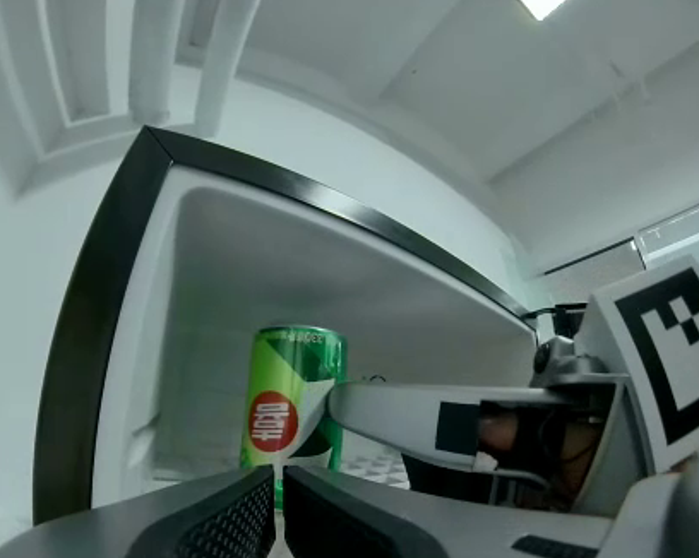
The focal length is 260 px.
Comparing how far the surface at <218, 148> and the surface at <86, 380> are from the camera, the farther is the surface at <218, 148>.
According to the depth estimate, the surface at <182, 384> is 21.4 centimetres from the camera.
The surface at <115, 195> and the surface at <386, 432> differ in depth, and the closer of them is the surface at <115, 195>.
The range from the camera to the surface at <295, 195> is 12.5 centimetres.
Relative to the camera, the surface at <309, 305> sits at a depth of 20.8 centimetres.
